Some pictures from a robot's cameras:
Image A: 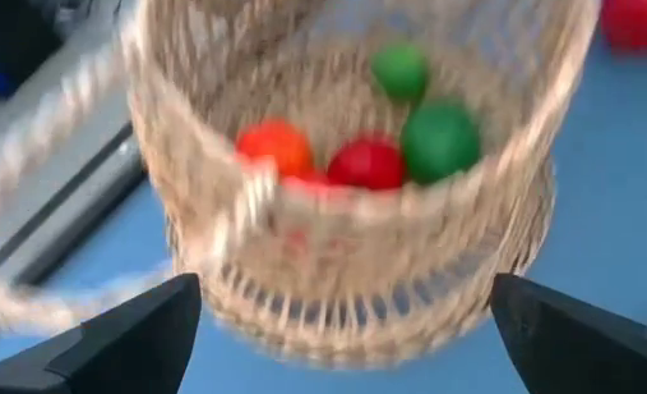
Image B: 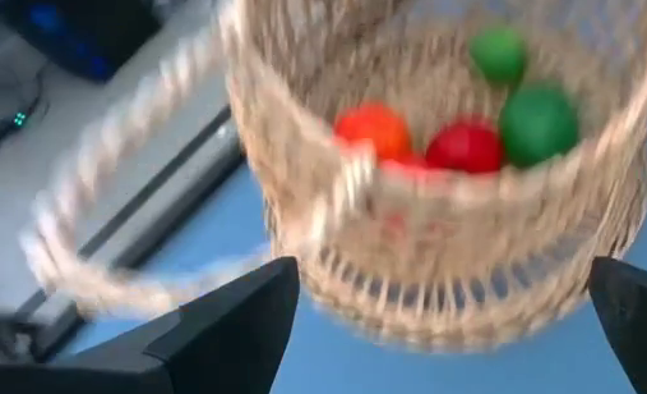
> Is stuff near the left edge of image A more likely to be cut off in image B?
no
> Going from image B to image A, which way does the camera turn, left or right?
right
